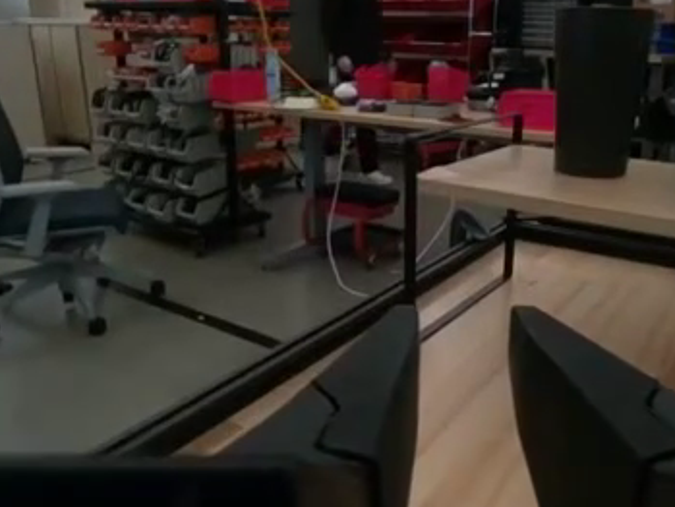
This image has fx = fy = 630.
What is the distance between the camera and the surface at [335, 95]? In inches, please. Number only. 108.0
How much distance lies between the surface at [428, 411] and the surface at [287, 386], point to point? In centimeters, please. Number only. 11.1
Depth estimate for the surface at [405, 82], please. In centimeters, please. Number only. 286.6
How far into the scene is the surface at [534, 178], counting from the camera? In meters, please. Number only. 0.479
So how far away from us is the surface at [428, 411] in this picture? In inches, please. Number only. 17.5
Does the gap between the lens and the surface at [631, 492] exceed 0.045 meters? yes
